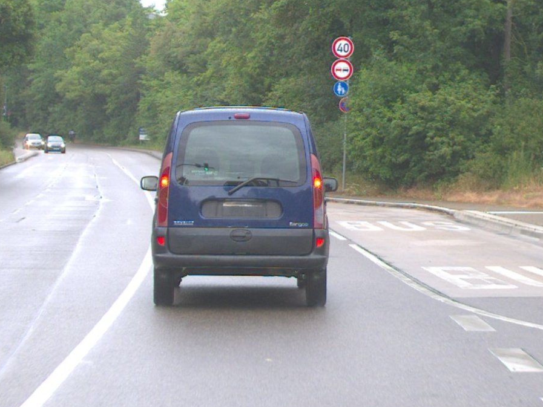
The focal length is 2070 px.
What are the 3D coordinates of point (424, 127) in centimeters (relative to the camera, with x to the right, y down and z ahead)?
(403, -198, 5455)

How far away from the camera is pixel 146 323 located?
57.1 feet

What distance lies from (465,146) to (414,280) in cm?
3047

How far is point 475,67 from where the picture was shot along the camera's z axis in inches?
2172

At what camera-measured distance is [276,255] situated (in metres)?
18.1

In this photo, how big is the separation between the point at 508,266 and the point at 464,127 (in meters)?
28.6

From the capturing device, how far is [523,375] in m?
13.6

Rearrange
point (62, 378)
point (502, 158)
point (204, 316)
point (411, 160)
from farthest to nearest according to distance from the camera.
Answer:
1. point (411, 160)
2. point (502, 158)
3. point (204, 316)
4. point (62, 378)

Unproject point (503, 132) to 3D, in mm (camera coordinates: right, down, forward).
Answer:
(6014, -1822, 53687)

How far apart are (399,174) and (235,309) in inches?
1464

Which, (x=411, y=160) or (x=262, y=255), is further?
(x=411, y=160)

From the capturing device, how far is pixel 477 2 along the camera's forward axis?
55957 millimetres

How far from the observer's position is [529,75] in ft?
184

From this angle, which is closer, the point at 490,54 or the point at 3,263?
the point at 3,263

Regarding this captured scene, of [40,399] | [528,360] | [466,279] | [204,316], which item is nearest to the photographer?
[40,399]

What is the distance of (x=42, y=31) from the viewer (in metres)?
79.4

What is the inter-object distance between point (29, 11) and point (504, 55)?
24.2 metres

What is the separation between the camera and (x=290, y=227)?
1810 centimetres

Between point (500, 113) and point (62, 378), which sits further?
point (500, 113)

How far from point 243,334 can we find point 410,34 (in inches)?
1704

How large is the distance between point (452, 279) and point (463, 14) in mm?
33629

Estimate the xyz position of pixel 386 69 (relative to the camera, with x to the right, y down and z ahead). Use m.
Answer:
(3.08, -3.59, 55.57)

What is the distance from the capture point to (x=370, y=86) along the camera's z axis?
187 feet
